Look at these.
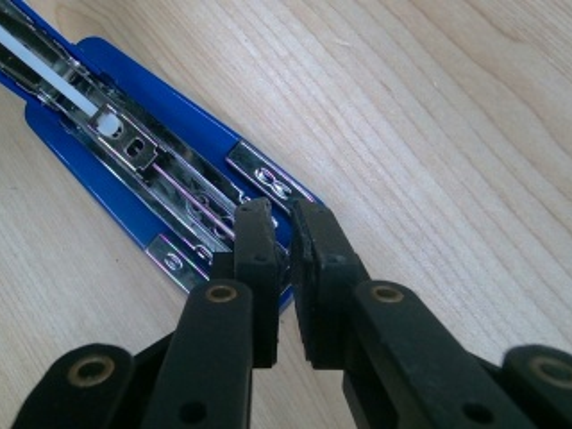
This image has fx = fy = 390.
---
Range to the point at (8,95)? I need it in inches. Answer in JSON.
{"estimate_in": 6.4}
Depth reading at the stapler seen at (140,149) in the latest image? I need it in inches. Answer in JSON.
{"estimate_in": 5.2}
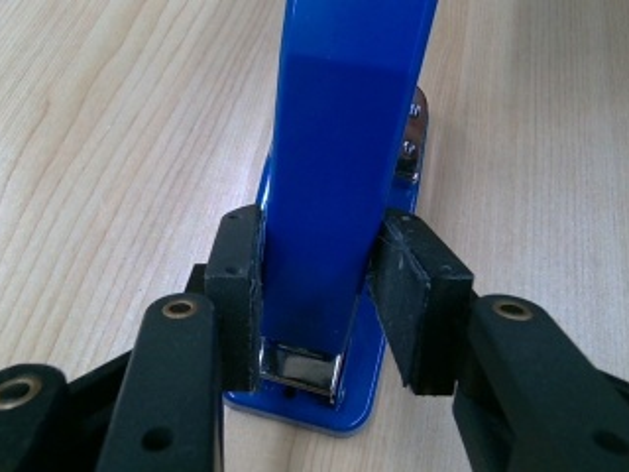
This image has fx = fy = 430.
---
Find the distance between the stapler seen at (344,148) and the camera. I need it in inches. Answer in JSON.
{"estimate_in": 3.2}
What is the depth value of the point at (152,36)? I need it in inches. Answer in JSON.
{"estimate_in": 7.9}
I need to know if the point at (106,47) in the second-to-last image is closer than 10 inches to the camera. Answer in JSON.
{"estimate": true}
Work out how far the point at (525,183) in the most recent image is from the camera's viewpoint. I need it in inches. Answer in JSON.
{"estimate_in": 6.7}
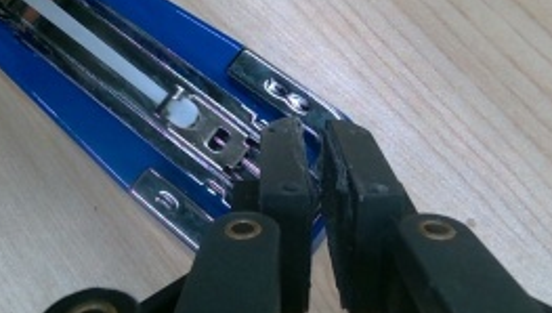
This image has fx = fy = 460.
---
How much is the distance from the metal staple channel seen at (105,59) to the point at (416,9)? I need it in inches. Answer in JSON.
{"estimate_in": 3.9}
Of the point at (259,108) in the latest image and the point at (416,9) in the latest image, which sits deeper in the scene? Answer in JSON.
{"estimate": "point at (416,9) in the latest image"}
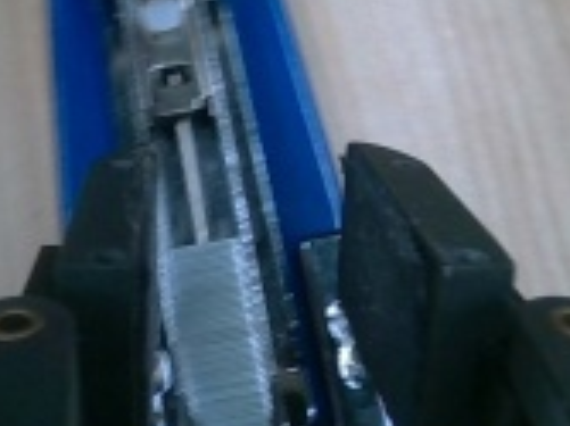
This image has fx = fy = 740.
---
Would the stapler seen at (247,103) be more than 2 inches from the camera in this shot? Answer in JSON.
{"estimate": true}
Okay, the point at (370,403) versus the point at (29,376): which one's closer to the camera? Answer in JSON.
{"estimate": "point at (29,376)"}
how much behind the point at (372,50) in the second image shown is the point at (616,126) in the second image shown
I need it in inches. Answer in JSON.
{"estimate_in": 4.3}
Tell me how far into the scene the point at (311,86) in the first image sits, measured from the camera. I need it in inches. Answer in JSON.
{"estimate_in": 6.2}
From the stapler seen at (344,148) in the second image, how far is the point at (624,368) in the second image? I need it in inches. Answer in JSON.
{"estimate_in": 4.9}
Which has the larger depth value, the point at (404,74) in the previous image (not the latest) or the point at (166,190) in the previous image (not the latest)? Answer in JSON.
{"estimate": "point at (404,74) in the previous image (not the latest)"}
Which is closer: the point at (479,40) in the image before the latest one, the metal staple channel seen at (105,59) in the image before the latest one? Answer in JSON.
{"estimate": "metal staple channel seen at (105,59) in the image before the latest one"}
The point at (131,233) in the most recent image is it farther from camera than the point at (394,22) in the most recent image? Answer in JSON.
{"estimate": false}
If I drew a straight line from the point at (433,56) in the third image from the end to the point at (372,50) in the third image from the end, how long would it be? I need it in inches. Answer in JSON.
{"estimate_in": 5.6}
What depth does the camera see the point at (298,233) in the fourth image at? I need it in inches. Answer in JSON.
{"estimate_in": 5.5}
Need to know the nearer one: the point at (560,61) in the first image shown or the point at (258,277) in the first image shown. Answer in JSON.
{"estimate": "point at (258,277) in the first image shown"}
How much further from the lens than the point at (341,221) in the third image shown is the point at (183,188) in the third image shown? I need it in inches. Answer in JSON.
{"estimate_in": 1.3}
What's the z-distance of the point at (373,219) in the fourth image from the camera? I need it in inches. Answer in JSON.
{"estimate_in": 3.6}
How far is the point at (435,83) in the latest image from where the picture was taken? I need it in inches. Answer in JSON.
{"estimate_in": 6.4}
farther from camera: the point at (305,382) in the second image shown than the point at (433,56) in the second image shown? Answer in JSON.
{"estimate": false}
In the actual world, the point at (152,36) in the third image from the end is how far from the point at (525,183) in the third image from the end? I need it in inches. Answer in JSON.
{"estimate_in": 7.0}
